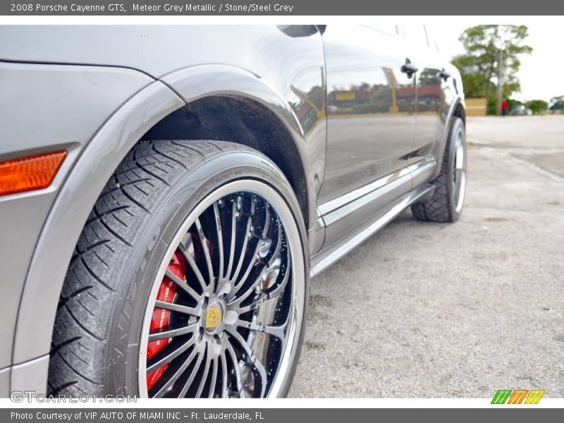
(1) farther from camera: the front wheel at (186,278) or the black tire at (139,256)?
Solution: front wheel
(2) Give the depth of the door panel at (366,108) relative to the camera. Give it in meters.
Solution: 2.76
(3) What distance separates the front wheel at (186,278) from the wheel arch at (109,159)? Give it in meters.
Solution: 0.45
